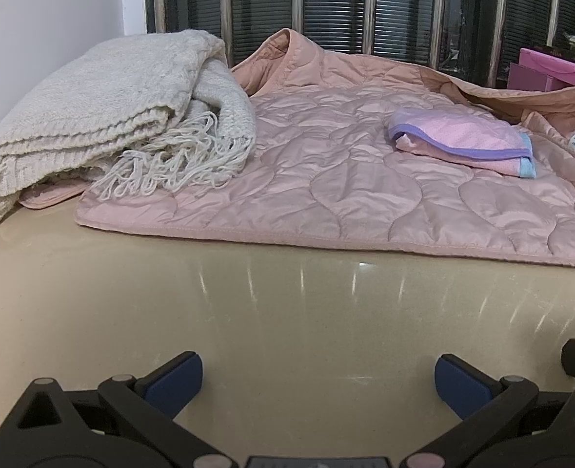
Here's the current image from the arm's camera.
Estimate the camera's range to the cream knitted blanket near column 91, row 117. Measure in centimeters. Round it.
29 centimeters
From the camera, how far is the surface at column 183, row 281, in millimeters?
209 millimeters
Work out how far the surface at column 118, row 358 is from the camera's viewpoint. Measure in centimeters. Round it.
16 centimeters
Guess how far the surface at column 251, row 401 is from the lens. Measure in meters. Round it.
0.14 meters
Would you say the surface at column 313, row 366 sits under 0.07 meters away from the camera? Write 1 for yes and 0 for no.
0
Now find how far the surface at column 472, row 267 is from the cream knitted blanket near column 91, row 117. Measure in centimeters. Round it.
33 centimeters
